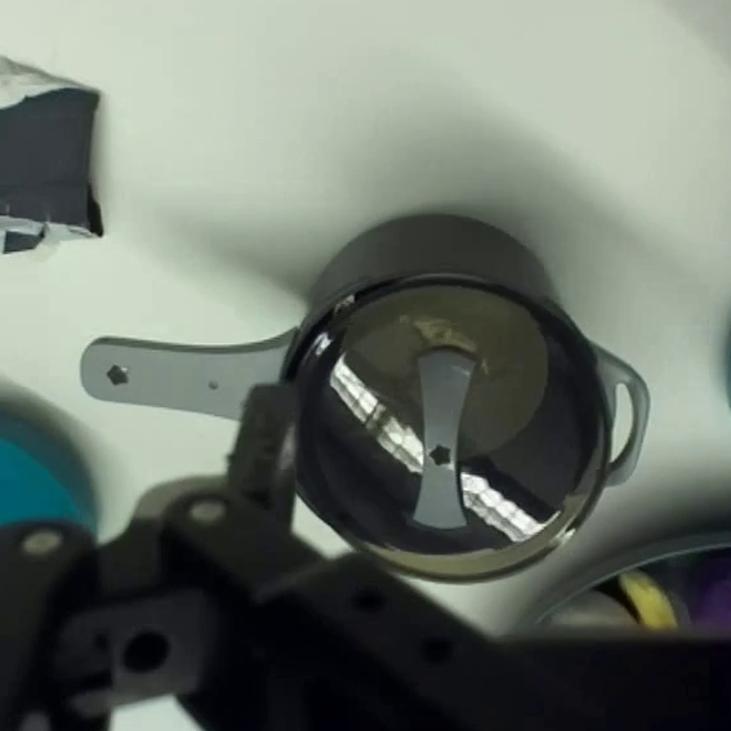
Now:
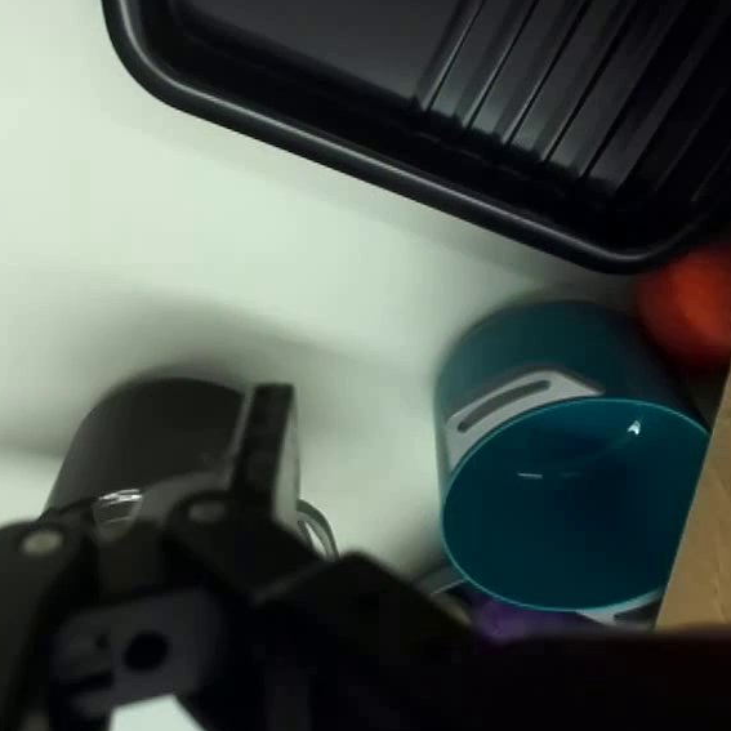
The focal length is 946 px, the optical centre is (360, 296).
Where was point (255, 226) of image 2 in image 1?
[630, 64]
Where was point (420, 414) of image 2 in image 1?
[697, 343]
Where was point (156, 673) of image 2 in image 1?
on the gripper
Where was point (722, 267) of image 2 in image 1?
out of view
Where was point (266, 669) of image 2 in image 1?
on the gripper
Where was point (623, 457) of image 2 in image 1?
out of view
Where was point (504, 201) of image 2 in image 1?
out of view
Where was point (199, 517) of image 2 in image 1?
on the gripper
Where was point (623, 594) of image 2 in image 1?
out of view
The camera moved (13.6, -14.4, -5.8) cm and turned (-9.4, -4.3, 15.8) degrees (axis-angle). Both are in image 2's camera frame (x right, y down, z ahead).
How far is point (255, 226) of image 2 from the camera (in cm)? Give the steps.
Same point in image 1: (630, 64)
Lens distortion: small
Without the rotation = (630, 64) rotated by (9.4, 4.3, -15.8) degrees = (625, -197)
Disparity in y = -197 - 226 = -423 px
Pixels from centre = -197 - 296 = -493 px
Depth = (focal length * move down - pixels from centre * move ahead) / disparity = (946 * (-14.4) - (-493) * (-5.8)) / (-423) = (-13622.4 - 2859.4) / (-423) = -16481.8 / (-423) = 39.0 cm
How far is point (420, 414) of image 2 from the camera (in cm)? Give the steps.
Same point in image 1: (697, 343)
Lens distortion: small
Without the rotation = (697, 343) rotated by (9.4, 4.3, -15.8) degrees = (762, 80)
Disparity in x = 762 - 420 = 342 px
Pixels from centre = 762 - 360 = 402 px
Depth = (focal length * move right - pixels from centre * move ahead) / disparity = (946 * 13.6 - 402 * (-5.8)) / 342 = (12865.6 - (-2331.6)) / 342 = 15197.2 / 342 = 44.4 cm
